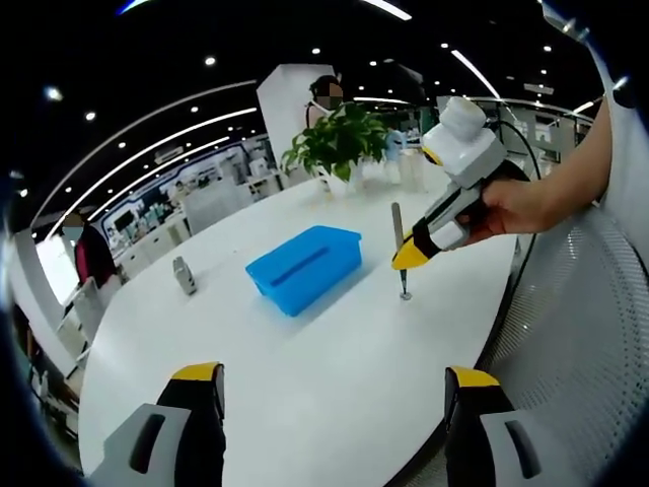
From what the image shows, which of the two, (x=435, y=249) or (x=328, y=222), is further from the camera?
(x=328, y=222)

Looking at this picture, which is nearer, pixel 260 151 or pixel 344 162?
pixel 344 162

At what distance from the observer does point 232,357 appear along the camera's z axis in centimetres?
24.8

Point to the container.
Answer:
(305, 266)

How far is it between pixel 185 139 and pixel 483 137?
5770 millimetres

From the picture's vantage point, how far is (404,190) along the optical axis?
0.681 meters

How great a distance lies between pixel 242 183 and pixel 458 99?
3.423 m

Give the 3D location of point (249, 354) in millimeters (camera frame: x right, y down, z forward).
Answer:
(-115, 121, 250)

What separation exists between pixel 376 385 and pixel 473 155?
0.234 metres

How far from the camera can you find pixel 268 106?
110.06 inches

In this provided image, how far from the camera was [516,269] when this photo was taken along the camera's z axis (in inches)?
9.94

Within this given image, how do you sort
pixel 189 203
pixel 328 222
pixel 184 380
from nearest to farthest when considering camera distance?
pixel 184 380
pixel 328 222
pixel 189 203

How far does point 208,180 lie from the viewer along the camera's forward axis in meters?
4.348

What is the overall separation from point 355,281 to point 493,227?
8.48 inches

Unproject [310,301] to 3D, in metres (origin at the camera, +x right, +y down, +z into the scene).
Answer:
(-0.038, 0.057, 0.309)

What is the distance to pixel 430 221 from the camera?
0.228 meters

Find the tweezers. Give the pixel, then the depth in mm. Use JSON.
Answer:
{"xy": [398, 245], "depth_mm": 247}

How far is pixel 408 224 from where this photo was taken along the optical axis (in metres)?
0.461

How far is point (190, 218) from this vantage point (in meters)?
1.311
